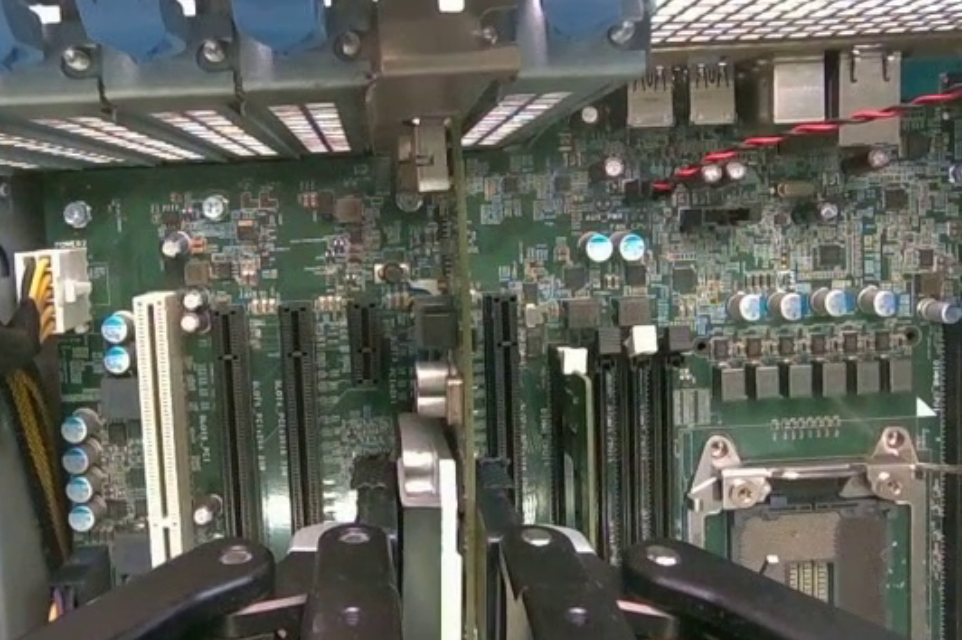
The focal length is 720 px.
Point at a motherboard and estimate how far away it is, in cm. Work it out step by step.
Location: (709, 348)
Edge pixels: (62, 358), (944, 376)
Size in pixels = sqrt((944 - 62)^2 + (376 - 358)^2) = 882 px
True size ≈ 27.4 cm
Depth = focal length * true size / size in pixels = 720 * 27.4 / 882 = 22.4 cm
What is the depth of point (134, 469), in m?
0.218
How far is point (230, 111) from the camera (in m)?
0.121
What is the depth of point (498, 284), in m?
0.217
